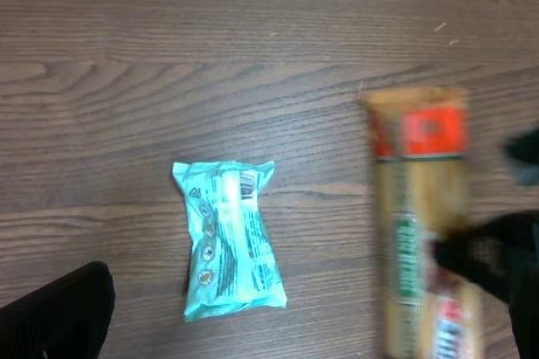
the long orange spaghetti pack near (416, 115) lateral side vs the fingertips = right
the teal packet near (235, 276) lateral side vs the fingertips = left
remaining TCP advance to the teal packet (cm) = 15.8
